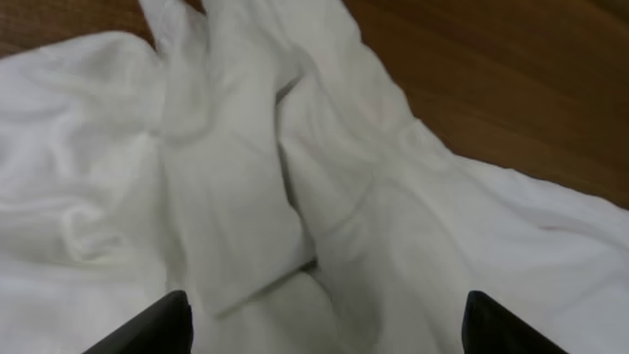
Prompt: the depth at point (103, 158) in centimeters? Digits only.
Response: 14.9

Prompt: Is point (219, 306) more distant from the camera than 8 cm?
Response: yes

Prompt: Which object, point (575, 21) or point (140, 218), has more distance to the camera?
Response: point (575, 21)

